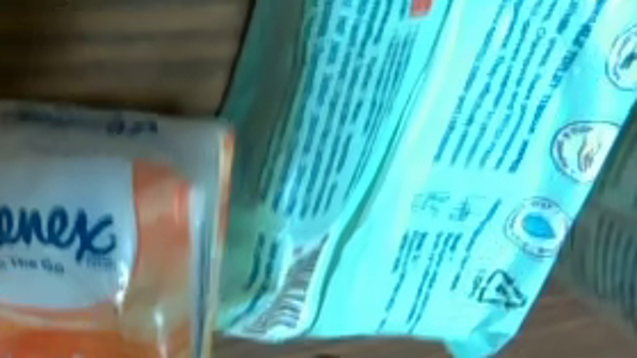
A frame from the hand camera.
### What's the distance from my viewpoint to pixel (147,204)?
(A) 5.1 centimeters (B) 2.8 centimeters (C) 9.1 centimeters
C

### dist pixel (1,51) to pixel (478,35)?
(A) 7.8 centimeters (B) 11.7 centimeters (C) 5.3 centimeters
A

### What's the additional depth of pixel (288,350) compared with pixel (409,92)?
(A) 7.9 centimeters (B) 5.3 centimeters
B

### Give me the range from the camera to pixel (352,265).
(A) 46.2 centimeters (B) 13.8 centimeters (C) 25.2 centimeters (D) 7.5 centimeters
B

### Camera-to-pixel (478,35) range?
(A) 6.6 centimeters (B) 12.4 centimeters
B

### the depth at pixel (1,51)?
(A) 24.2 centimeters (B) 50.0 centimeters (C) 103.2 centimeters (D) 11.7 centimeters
D

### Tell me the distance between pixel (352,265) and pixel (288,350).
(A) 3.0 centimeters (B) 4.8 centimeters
B

